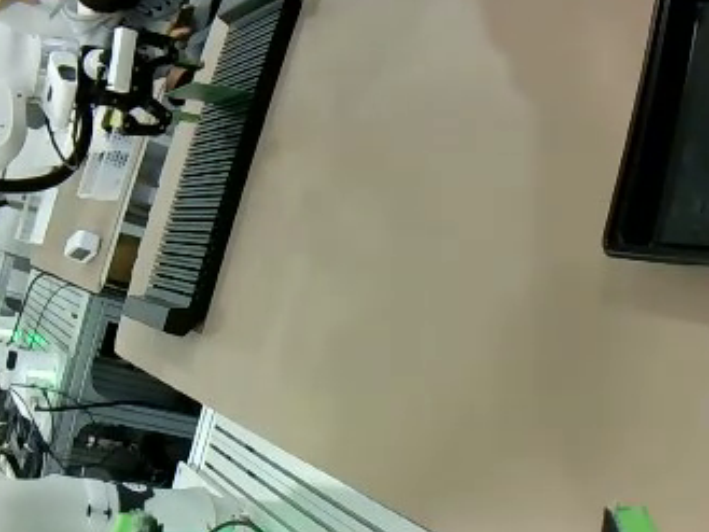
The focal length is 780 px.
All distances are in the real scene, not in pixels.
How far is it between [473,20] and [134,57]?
446 mm

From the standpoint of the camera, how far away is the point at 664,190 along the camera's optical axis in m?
0.418

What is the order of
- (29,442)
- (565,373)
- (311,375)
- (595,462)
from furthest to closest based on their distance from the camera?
(29,442), (311,375), (565,373), (595,462)

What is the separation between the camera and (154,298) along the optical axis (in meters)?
0.993

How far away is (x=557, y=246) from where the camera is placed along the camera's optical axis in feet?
1.628

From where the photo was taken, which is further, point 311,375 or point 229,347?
point 229,347

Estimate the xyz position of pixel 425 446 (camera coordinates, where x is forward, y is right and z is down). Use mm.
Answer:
(546, 51, 130)

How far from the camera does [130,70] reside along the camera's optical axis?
0.886 metres

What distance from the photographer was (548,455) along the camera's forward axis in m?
0.453

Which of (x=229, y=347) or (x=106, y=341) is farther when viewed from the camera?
(x=106, y=341)

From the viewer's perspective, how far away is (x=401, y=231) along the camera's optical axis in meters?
0.643

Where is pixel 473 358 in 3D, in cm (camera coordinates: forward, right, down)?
(53.1, 8.2, 6.4)

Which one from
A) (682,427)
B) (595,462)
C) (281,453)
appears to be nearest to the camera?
(682,427)

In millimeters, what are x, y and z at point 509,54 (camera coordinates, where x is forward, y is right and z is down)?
(589, 122, -168)

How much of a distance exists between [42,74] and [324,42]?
35.7 centimetres

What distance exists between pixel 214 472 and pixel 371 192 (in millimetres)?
601

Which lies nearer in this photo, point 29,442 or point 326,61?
point 326,61

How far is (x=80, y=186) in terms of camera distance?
2.300 metres

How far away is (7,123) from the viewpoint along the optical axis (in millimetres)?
891

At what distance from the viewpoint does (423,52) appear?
27.30 inches

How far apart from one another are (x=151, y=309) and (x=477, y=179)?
20.59 inches

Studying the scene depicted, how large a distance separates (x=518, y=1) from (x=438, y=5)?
0.117m

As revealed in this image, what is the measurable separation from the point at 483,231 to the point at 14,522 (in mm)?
708
